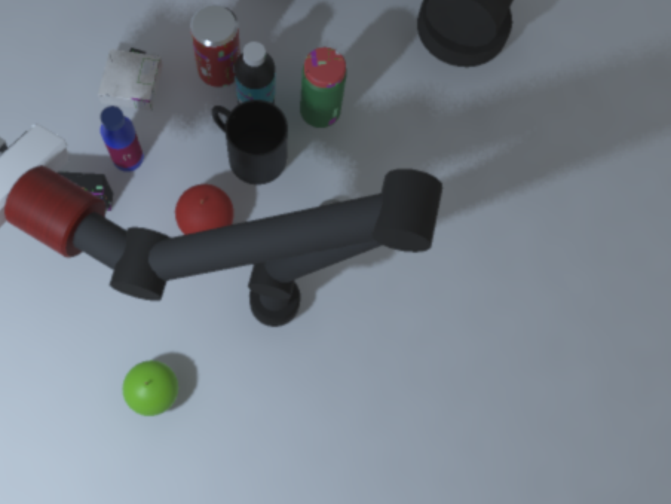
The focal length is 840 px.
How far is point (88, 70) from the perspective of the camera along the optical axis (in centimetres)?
123.7

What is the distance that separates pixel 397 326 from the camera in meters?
1.150

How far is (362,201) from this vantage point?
28.93 inches

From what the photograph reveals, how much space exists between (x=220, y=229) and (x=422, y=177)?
0.639 ft

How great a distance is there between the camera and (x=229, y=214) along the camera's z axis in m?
1.125

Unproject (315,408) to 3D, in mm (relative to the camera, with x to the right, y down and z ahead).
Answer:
(-27, 206, 1108)

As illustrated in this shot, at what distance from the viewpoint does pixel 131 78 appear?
1208mm

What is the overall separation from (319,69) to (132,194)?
320 millimetres

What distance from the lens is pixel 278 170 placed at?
1.181 m

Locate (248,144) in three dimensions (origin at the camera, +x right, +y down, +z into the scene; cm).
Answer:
(-12.7, -15.6, 121.3)

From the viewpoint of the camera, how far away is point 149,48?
1256mm

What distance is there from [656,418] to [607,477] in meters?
0.107

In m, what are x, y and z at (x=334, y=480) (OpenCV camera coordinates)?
(-0.001, 0.294, 1.081)

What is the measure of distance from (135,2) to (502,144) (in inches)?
23.68

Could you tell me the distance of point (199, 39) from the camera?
3.707ft

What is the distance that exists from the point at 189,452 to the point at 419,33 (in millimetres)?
704

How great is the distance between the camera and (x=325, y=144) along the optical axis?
1226 millimetres
